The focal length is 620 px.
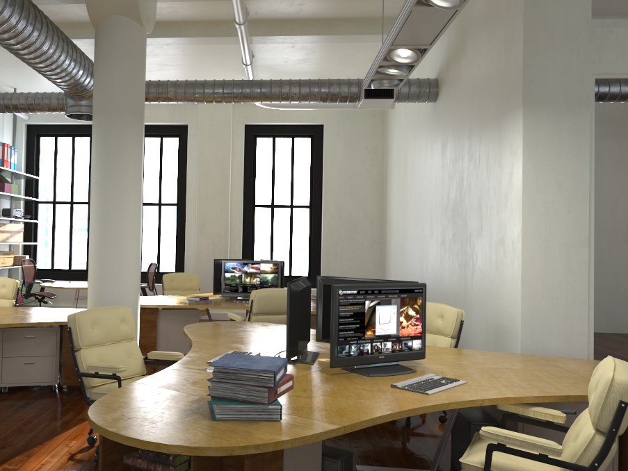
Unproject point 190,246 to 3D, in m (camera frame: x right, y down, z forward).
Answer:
(-2.48, 0.23, 12.29)

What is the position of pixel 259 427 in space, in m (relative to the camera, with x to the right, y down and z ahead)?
(-0.24, 0.83, 2.66)

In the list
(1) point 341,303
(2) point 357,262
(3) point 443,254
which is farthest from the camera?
(2) point 357,262

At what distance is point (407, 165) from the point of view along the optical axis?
10250 mm

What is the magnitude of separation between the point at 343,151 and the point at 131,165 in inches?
283

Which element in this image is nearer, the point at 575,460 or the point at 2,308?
the point at 575,460

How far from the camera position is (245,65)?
854 centimetres

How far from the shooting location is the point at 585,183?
223 inches

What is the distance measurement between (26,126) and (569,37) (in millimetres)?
10514

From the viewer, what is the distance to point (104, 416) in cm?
265

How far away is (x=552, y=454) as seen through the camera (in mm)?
2964

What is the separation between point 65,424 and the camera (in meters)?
4.83

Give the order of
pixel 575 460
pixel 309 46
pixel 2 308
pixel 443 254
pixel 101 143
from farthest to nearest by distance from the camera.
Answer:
pixel 309 46, pixel 443 254, pixel 2 308, pixel 101 143, pixel 575 460

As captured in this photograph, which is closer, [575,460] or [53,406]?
[575,460]

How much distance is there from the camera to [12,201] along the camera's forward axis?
11115 millimetres

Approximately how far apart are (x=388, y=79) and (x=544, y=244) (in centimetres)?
193

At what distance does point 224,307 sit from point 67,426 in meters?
3.05

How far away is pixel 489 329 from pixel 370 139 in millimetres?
6803

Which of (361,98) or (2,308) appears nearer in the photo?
(2,308)

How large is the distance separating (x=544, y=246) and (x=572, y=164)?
73 cm

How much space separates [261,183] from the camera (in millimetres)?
19904

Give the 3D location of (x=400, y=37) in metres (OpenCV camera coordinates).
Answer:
(0.54, -1.29, 4.14)

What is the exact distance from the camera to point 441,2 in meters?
3.52
